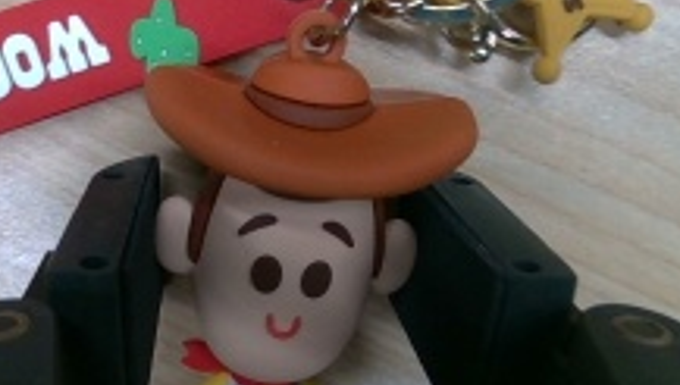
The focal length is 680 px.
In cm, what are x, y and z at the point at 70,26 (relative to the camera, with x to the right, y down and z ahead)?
(-3.8, -2.4, 9.2)

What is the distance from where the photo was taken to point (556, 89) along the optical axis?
112mm

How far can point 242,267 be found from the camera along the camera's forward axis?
7.5cm

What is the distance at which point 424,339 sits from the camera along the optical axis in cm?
8.6

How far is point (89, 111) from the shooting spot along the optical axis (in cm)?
10.0

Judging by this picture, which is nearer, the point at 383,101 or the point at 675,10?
the point at 383,101

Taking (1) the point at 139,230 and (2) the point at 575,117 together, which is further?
(2) the point at 575,117

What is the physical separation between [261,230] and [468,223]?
2.3cm

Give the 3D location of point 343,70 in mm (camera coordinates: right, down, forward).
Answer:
(0, -13, 73)

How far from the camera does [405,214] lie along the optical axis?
9.1 centimetres

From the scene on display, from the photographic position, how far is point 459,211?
0.081m

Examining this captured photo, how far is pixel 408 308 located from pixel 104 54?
5.5 centimetres

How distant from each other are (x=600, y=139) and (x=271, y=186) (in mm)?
66

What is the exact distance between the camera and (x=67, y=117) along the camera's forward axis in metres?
0.100

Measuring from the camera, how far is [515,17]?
0.105 metres

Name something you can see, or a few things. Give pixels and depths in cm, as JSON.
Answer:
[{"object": "cowboy keychain", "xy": [283, 270], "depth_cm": 7.4}]
